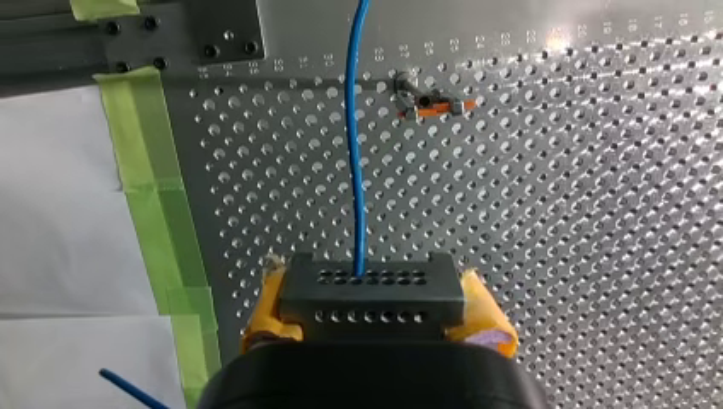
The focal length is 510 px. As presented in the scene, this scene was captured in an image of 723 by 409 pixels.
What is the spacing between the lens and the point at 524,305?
0.484m

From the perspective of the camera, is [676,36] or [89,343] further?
[89,343]

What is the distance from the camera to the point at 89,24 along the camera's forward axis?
398mm

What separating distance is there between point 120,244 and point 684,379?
0.557m

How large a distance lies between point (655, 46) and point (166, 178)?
41.3 centimetres

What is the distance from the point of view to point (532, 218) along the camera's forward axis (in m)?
0.456

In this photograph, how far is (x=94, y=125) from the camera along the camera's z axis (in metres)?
0.420

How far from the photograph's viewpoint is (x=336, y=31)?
40.1 centimetres

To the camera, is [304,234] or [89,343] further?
[89,343]

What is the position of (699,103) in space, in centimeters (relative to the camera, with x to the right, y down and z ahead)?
(28.0, -9.7, 42.9)

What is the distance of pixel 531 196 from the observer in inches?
17.65

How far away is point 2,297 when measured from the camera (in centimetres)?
47.7

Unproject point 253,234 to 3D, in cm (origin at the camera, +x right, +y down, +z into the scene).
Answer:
(-9.8, 1.4, 45.3)

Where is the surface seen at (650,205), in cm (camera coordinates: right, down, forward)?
(25.3, -1.2, 45.4)

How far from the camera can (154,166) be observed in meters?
0.432

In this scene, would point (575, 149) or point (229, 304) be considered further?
point (229, 304)

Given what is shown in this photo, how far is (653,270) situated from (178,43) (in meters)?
0.457

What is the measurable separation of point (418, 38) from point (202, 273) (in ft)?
0.905

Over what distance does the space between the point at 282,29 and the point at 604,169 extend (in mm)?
293

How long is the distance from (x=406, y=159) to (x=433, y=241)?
7.9cm

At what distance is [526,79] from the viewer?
41.6cm
